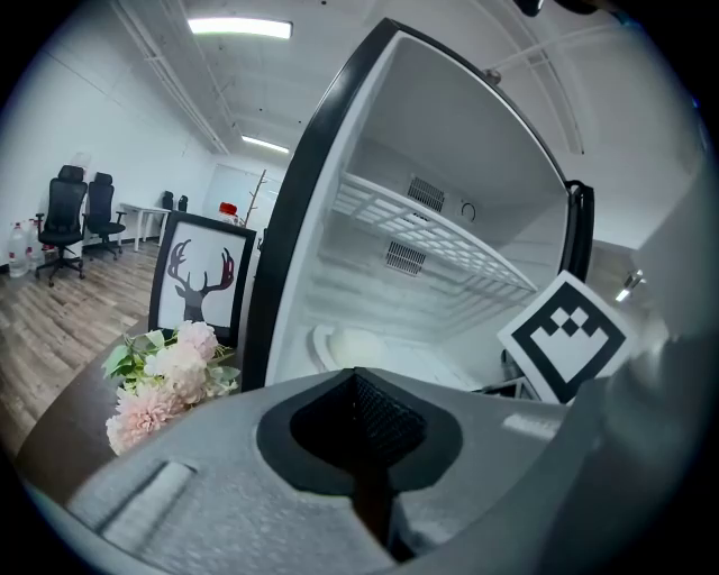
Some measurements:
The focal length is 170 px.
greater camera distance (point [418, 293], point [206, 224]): point [418, 293]
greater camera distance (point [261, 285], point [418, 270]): point [418, 270]
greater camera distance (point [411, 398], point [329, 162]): point [329, 162]
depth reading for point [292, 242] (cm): 10.4
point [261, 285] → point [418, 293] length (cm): 33.8
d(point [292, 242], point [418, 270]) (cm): 31.4
